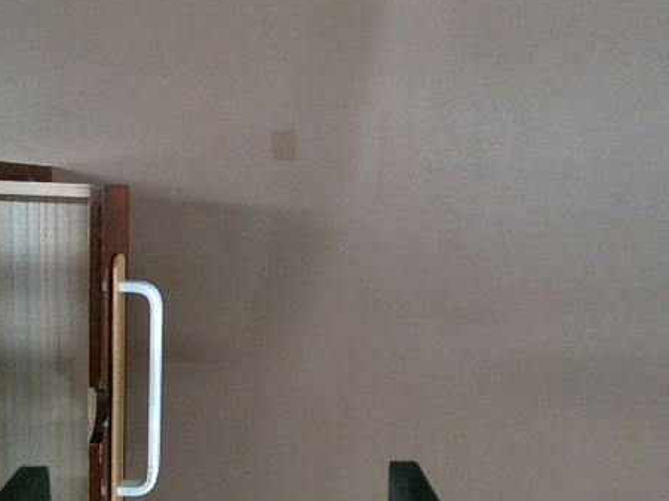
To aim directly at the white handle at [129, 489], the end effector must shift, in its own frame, down.
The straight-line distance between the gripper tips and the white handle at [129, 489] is 321 mm.
